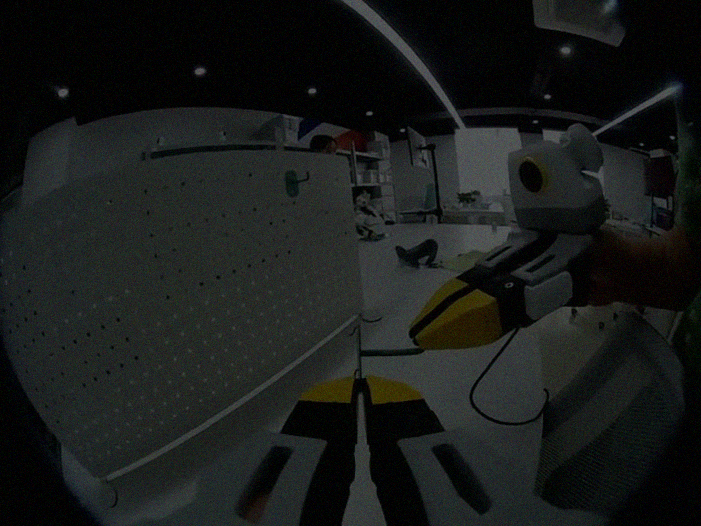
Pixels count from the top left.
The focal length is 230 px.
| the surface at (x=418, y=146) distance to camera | 1884mm |
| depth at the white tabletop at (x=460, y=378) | 310mm |
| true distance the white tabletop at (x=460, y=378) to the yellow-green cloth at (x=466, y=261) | 607mm |
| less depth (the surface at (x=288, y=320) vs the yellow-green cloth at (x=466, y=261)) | the surface at (x=288, y=320) |
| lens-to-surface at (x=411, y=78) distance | 2698mm |
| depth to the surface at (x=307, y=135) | 3452mm |
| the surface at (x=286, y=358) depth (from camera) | 376mm |
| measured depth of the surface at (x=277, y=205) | 337mm |
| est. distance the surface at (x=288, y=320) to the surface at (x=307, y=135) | 3953mm |
